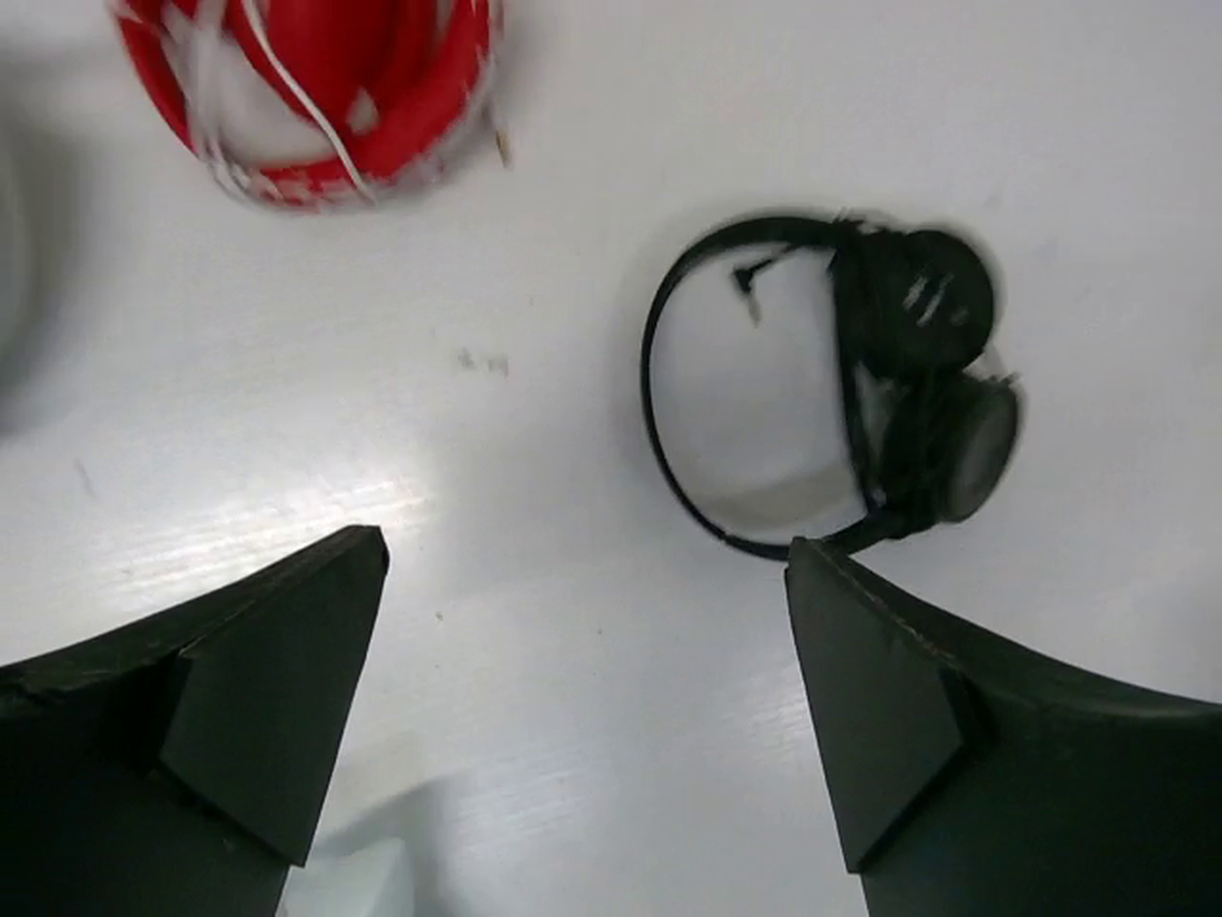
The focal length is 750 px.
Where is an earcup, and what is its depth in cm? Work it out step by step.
Position in the image: (951, 430)
Endpoints: (934, 523), (963, 373)
Size in the image = √((963 - 934)² + (523 - 373)²) = 153 px
Real size ≈ 6.6 cm
Depth = focal length · real size / size in the image = 750 · 6.6 / 153 = 32.4 cm
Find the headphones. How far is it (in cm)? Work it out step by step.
Position in the image: (426, 86)
Endpoints: (155, 103), (487, 103)
Size in the image = 487 - 155 = 332 px
Real size ≈ 12.9 cm
Depth = focal length · real size / size in the image = 750 · 12.9 / 332 = 29.1 cm
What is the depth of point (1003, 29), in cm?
36.3
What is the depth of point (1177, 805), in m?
0.051
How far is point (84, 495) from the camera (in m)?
0.316
